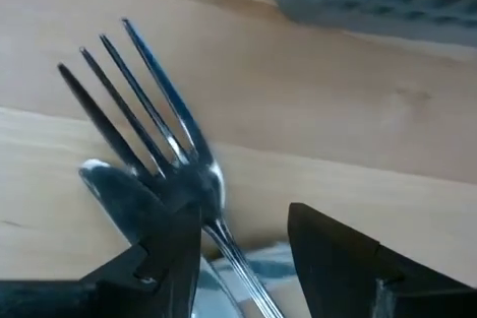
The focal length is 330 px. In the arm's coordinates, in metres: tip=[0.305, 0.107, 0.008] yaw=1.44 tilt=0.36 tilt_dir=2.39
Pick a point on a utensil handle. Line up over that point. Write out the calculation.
Utensil handle: at (216, 228)
Going straight down, the gripper lands at: (226, 209)
Offset right in the image ≈ -0.004 m
Offset up in the image ≈ -0.007 m
Image right, in the arm's axes = (cos(yaw), sin(yaw)) = (cos(1.44), sin(1.44)) = (0.130, 0.991)
Image up, in the arm's axes = (-sin(yaw), cos(yaw)) = (-0.991, 0.130)
Move = offset right · image right + offset up · image up = -0.004 · (0.130, 0.991) + (-0.007) · (-0.991, 0.130) = (0.006, -0.005) m
New position = tip + move = (0.305, 0.107) + (0.006, -0.005) = (0.311, 0.102) m
Distance to move = √(0.006² + (-0.005)²) = 0.008 m
Lined up already (within 0.02 m)? 0.008 < 0.02, so yes
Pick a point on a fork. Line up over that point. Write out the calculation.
Fork: at (188, 177)
Going straight down, the gripper lands at: (226, 209)
Offset right in the image ≈ -0.014 m
Offset up in the image ≈ 0.012 m
Image right, in the arm's axes = (cos(yaw), sin(yaw)) = (cos(1.44), sin(1.44)) = (0.130, 0.991)
Image up, in the arm's axes = (-sin(yaw), cos(yaw)) = (-0.991, 0.130)
Move = offset right · image right + offset up · image up = -0.014 · (0.130, 0.991) + 0.012 · (-0.991, 0.130) = (-0.014, -0.012) m
New position = tip + move = (0.305, 0.107) + (-0.014, -0.012) = (0.291, 0.095) m
Distance to move = √((-0.014)² + (-0.012)²) = 0.018 m
Lined up already (within 0.02 m)? 0.018 < 0.02, so yes
